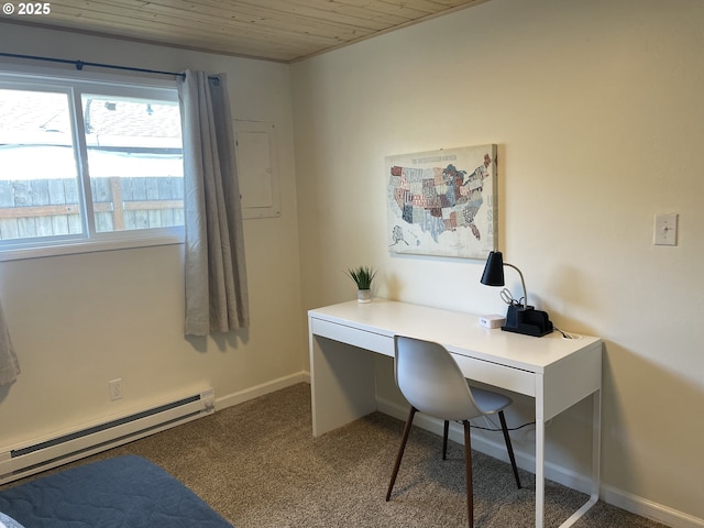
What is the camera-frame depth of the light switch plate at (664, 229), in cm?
207.8
